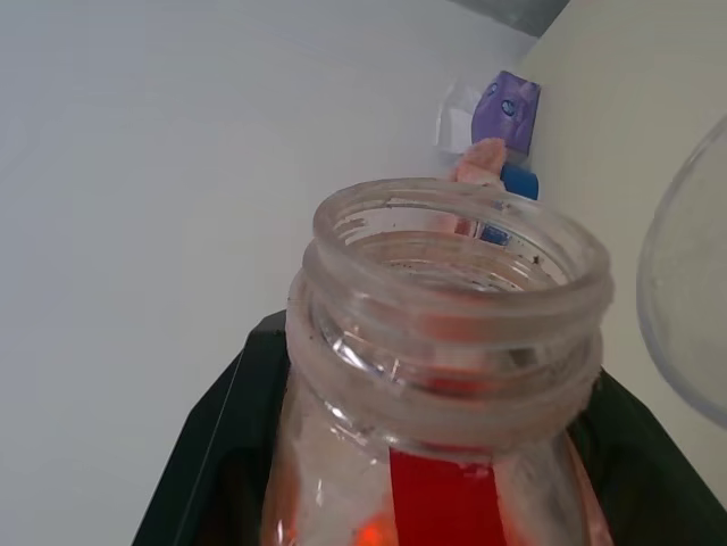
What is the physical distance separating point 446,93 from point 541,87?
0.418ft

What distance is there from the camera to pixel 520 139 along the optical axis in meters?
0.572

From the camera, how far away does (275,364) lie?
0.229 ft

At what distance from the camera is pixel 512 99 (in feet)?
1.915

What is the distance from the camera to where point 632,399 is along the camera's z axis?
7.2 cm

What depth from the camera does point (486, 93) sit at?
24.06 inches

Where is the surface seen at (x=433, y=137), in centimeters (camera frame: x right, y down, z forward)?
(10.1, -20.0, 65.2)

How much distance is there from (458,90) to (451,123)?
5.7 centimetres

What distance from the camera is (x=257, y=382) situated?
0.067 meters

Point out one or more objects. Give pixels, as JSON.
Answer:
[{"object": "orange-red drink", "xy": [364, 529]}]

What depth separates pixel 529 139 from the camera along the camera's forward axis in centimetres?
57.7

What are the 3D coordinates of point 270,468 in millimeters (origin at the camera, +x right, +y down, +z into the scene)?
(-13, 28, 65)

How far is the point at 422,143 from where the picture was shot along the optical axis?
0.649 meters
